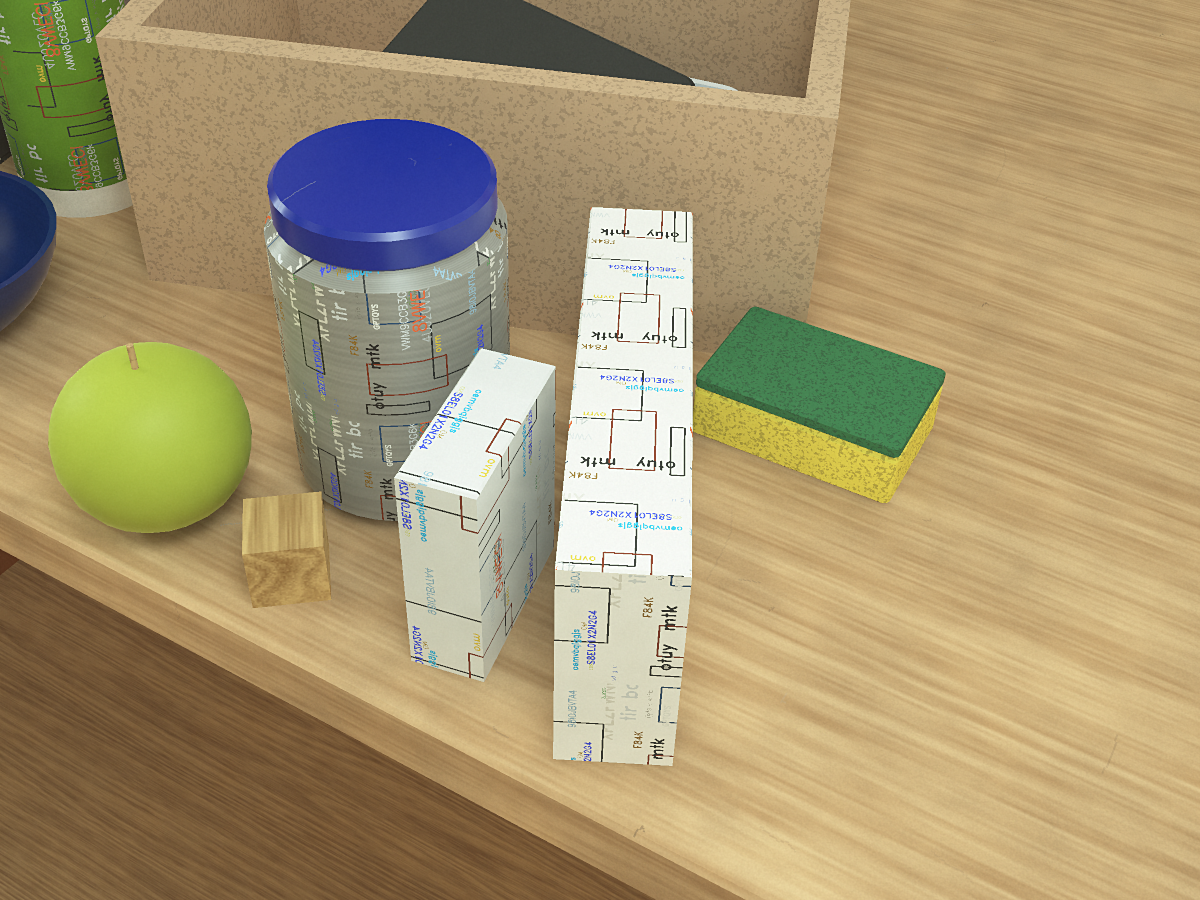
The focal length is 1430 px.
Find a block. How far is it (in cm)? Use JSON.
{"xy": [286, 549], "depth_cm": 49.7}
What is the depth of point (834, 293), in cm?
66.7
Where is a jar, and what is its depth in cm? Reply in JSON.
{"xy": [381, 293], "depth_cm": 46.9}
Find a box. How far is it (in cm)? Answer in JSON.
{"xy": [478, 512], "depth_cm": 43.7}
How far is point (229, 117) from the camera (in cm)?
59.3
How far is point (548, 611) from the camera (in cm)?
51.6
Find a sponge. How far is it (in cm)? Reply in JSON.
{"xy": [817, 402], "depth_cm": 55.9}
